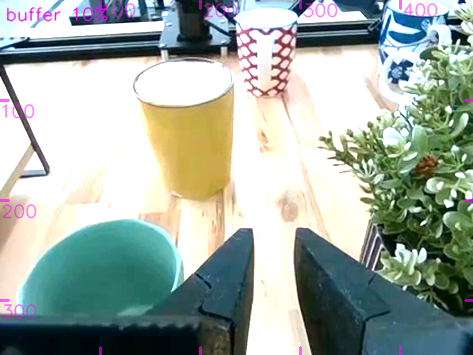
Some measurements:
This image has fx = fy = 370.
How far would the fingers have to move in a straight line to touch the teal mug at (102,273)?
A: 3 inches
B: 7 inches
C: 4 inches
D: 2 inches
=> B: 7 inches
